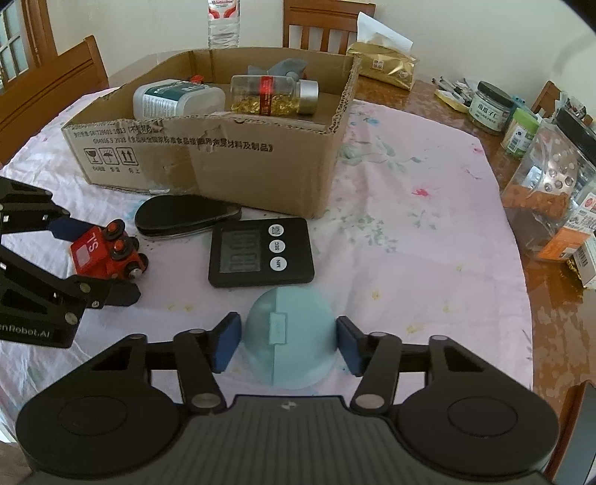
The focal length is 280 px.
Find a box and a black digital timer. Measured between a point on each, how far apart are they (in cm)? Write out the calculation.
Box: pixel (231, 149), depth: about 16.6 cm
Black digital timer: pixel (260, 252), depth: about 18.5 cm
Gap in the image plane: about 6.8 cm
Depth gap = 18.5 - 16.6 = 1.9 cm
Total distance = sqrt(gap in the image plane^2 + depth gap^2) = sqrt(6.8^2 + 1.9^2) = 7.1 cm
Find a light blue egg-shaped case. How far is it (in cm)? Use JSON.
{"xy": [288, 335], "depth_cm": 12.8}
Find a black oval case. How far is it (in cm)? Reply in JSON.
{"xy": [186, 220], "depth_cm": 19.5}
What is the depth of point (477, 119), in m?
0.349
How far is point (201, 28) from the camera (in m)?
0.976
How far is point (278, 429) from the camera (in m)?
0.048
